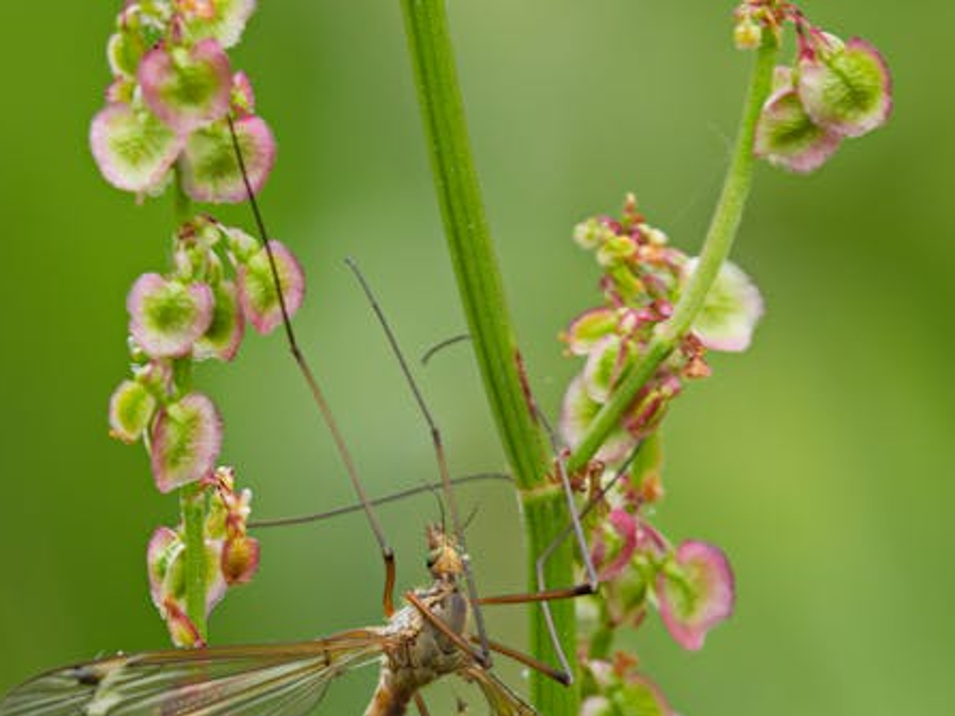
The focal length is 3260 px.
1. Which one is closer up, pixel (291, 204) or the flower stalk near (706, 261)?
The flower stalk near (706, 261).
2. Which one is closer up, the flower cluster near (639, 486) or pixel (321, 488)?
The flower cluster near (639, 486).
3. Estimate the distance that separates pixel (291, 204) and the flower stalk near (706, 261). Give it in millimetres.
62 mm.
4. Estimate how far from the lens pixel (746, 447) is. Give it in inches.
6.9 in.
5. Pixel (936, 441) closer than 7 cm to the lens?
No.
